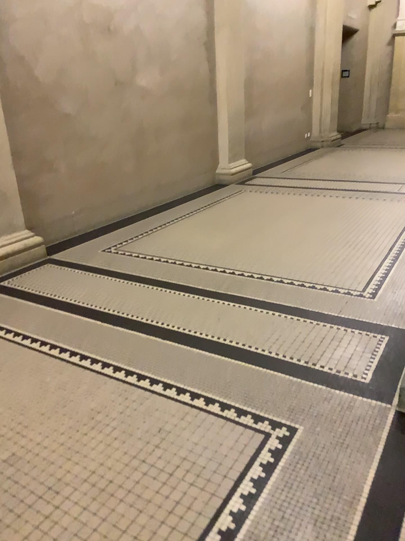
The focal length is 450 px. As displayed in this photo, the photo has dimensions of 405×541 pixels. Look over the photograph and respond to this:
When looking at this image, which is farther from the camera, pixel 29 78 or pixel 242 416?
pixel 29 78

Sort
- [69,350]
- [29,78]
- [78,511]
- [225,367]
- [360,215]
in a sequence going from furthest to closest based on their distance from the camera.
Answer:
[360,215] > [29,78] > [69,350] > [225,367] > [78,511]

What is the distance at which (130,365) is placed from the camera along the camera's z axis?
2340mm

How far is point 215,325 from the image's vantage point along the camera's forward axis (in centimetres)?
268

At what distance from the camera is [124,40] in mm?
4824

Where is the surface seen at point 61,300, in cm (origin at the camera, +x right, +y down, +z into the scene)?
(-98, 25, 313)

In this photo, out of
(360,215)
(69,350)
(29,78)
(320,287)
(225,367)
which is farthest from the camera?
(360,215)

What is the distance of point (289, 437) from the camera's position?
1.79m

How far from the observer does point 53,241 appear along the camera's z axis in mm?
4422

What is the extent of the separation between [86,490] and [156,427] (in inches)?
15.0

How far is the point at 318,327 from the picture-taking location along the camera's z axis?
8.54 ft

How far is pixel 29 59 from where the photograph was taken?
3854 mm

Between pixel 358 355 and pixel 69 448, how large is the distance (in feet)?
4.78

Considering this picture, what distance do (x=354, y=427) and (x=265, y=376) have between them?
1.59 feet

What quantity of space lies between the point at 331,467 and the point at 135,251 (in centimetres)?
275

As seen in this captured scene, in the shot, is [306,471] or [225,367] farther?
[225,367]

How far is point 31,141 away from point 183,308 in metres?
2.24

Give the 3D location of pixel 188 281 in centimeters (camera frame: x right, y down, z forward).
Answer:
(-10, 12, 334)

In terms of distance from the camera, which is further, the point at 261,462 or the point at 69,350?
the point at 69,350

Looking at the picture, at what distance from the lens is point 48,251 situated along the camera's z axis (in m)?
4.15

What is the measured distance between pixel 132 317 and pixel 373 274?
173 cm

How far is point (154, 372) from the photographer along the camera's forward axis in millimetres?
2271

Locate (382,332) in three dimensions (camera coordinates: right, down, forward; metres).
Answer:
(1.01, 0.38, 2.51)
